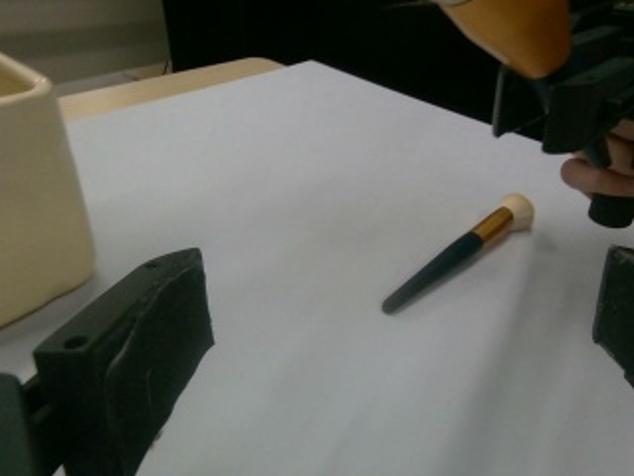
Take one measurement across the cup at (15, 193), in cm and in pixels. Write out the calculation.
Actual size ≈ 11.8 cm
Edge pixels: (15, 62), (15, 318)
Size in pixels = 318 - 62 = 256 px
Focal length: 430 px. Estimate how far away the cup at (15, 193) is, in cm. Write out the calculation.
Distance = focal length * actual size / size in pixels = 430 * 11.8 / 256 = 19.8 cm
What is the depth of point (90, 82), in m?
1.46
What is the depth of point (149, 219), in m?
0.29
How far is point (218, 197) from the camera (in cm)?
32.3
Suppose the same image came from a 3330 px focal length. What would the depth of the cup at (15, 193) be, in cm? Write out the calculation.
Distance = focal length * actual size / size in pixels = 3330 * 11.8 / 256 = 153.5 cm
